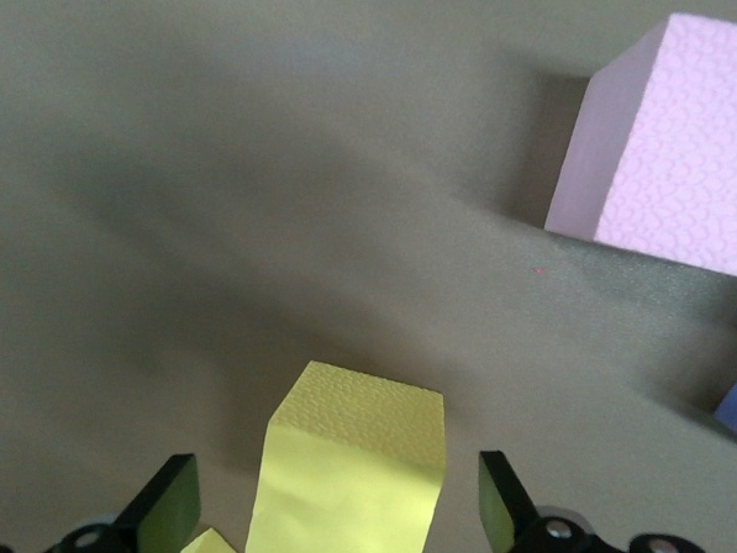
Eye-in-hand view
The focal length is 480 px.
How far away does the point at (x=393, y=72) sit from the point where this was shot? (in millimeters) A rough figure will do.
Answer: about 190 millimetres
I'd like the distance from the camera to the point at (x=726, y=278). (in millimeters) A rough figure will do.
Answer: about 186 millimetres
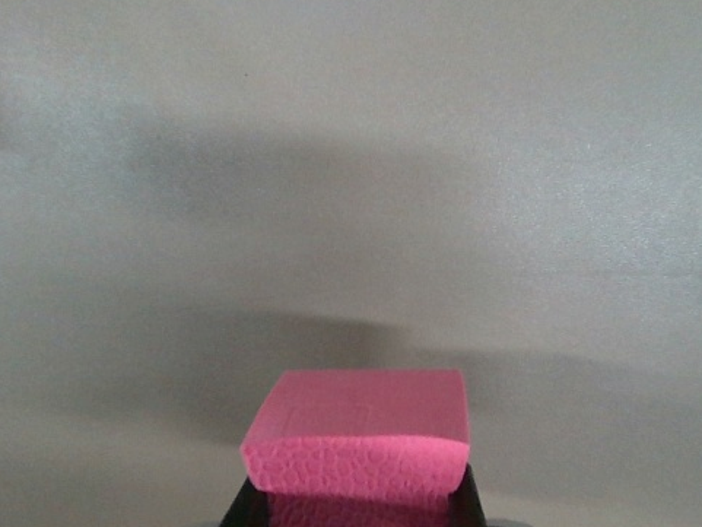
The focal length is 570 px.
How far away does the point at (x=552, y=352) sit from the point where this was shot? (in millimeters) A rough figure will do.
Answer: about 245 millimetres
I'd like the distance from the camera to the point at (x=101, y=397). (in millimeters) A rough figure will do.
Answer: about 279 millimetres
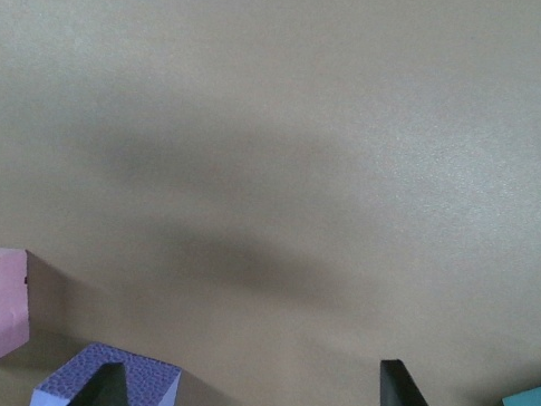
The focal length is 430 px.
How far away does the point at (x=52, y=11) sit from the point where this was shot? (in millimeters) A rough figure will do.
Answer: about 252 millimetres
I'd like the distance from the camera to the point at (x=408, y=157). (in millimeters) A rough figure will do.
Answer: about 237 millimetres
